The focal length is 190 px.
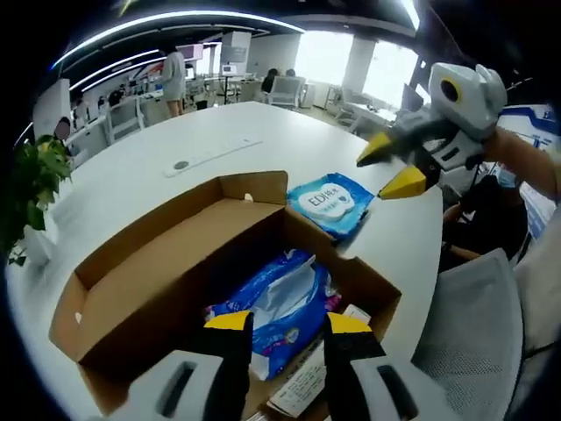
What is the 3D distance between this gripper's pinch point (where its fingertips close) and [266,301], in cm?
4.0

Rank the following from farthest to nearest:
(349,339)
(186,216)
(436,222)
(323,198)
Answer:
1. (436,222)
2. (323,198)
3. (186,216)
4. (349,339)

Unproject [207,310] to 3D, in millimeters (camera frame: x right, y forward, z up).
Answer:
(-80, 155, -80)

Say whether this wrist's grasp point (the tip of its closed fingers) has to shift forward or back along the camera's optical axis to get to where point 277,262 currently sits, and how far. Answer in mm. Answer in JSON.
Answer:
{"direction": "forward", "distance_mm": 74}

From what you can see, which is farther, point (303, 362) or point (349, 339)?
point (303, 362)

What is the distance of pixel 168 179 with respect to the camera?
34.3 cm

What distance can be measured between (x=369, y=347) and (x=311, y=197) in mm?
256

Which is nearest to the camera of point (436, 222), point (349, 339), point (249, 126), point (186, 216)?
point (349, 339)

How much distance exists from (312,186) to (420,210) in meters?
0.323

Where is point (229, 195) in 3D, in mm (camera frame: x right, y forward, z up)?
(-97, 283, 54)

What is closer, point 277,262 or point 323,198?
point 277,262

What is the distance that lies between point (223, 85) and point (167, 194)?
3.721 m

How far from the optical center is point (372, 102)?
10.049ft

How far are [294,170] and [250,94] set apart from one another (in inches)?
145.23

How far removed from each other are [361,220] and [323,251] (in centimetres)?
18.7

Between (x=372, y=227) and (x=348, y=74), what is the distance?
4611 millimetres

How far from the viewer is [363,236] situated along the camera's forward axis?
0.310 m

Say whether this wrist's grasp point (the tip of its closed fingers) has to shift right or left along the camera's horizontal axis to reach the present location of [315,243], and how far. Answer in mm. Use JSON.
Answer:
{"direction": "right", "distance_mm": 29}

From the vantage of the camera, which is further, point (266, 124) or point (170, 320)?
point (266, 124)

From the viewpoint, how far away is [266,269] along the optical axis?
0.624 feet

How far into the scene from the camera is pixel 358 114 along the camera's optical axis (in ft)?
5.609

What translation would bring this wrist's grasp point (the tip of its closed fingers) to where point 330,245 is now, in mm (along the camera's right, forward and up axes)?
(43, 54, 34)

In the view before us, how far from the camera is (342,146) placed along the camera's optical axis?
58.5 cm

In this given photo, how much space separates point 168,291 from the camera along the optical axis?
0.121m

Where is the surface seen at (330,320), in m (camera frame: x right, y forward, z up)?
(0.023, 0.096, -0.053)

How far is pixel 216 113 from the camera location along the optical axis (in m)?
0.710

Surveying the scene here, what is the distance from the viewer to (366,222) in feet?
1.102
